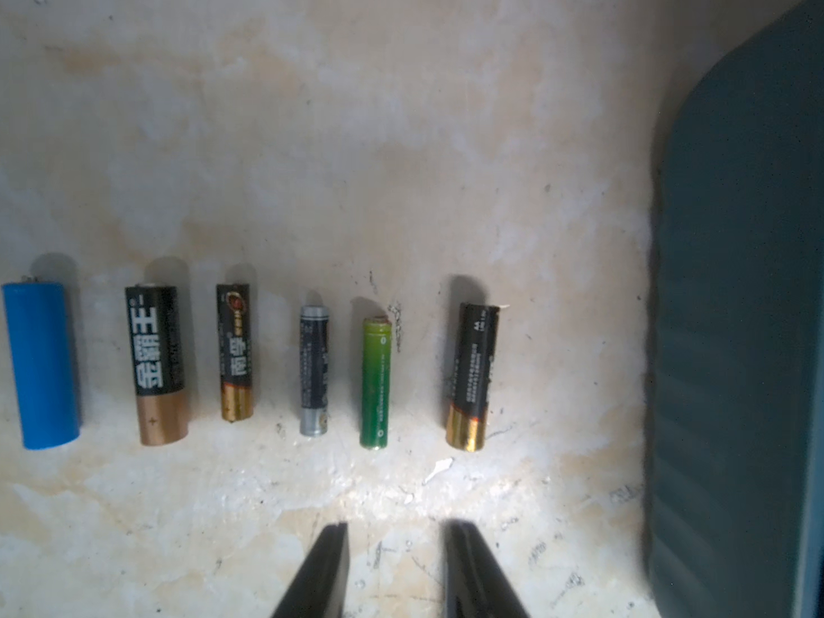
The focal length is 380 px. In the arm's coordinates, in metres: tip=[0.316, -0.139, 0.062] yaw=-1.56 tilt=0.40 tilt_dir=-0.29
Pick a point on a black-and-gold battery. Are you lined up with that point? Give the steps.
Black-and-gold battery: pixel (472, 377)
Where the gripper would land: (394, 457)
Offset right in the picture ≈ 0.025 m
Offset up in the picture ≈ 0.031 m
Picture right, in the arm's axes = (cos(yaw), sin(yaw)) = (cos(-1.56), sin(-1.56)) = (0.011, -1.000)
Picture up, in the arm's axes = (-sin(yaw), cos(yaw)) = (1.000, 0.011)
Move = offset right · picture right + offset up · picture up = 0.025 · (0.011, -1.000) + 0.031 · (1.000, 0.011) = (0.031, -0.025) m
New position = tip + move = (0.316, -0.139) + (0.031, -0.025) = (0.347, -0.164) m
Length of the move = √(0.031² + (-0.025)²) = 0.040 m
Lined up (within 0.02 m)? 0.040 ≥ 0.02, so no
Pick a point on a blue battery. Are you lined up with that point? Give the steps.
Blue battery: pixel (40, 367)
Where the gripper would land: (394, 457)
Offset right in the picture ≈ -0.111 m
Offset up in the picture ≈ 0.037 m
Picture right, in the arm's axes = (cos(yaw), sin(yaw)) = (cos(-1.56), sin(-1.56)) = (0.011, -1.000)
Picture up, in the arm's axes = (-sin(yaw), cos(yaw)) = (1.000, 0.011)
Move = offset right · picture right + offset up · picture up = -0.111 · (0.011, -1.000) + 0.037 · (1.000, 0.011) = (0.036, 0.111) m
New position = tip + move = (0.316, -0.139) + (0.036, 0.111) = (0.352, -0.028) m
Length of the move = √(0.036² + 0.111²) = 0.117 m
Lined up (within 0.02 m)? 0.117 ≥ 0.02, so no
